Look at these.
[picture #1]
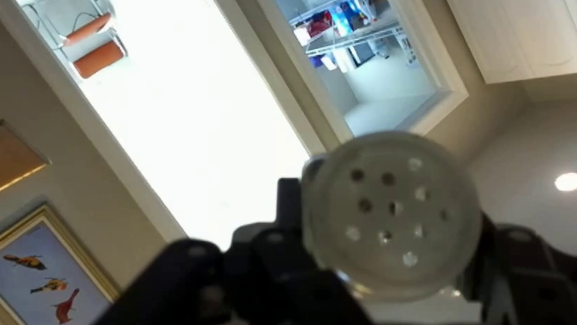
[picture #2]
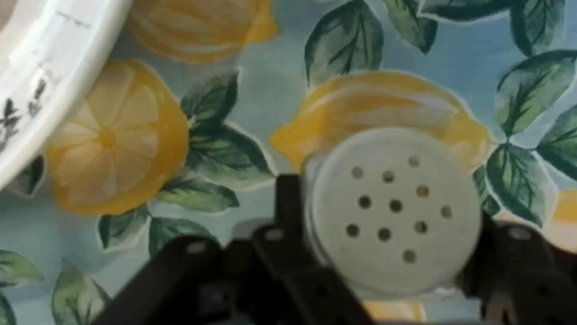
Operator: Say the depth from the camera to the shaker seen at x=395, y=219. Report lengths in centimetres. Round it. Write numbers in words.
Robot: Fourteen centimetres.
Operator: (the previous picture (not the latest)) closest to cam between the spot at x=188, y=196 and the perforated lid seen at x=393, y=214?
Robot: The perforated lid seen at x=393, y=214.
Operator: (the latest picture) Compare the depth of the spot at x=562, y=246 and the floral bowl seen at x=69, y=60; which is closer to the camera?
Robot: The floral bowl seen at x=69, y=60.
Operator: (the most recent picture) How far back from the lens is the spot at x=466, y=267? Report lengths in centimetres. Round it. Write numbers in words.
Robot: Fourteen centimetres.
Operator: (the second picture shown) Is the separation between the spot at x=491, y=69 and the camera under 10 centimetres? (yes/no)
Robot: No.
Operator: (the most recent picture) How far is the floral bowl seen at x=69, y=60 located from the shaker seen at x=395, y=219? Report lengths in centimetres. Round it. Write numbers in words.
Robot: Thirteen centimetres.
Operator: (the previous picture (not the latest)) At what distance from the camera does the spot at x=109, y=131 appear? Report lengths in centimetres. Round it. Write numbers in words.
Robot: Two hundred eleven centimetres.
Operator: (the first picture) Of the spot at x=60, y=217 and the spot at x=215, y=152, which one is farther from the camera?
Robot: The spot at x=215, y=152.
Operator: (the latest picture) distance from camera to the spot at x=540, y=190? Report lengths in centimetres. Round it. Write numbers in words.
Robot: Twenty-two centimetres.
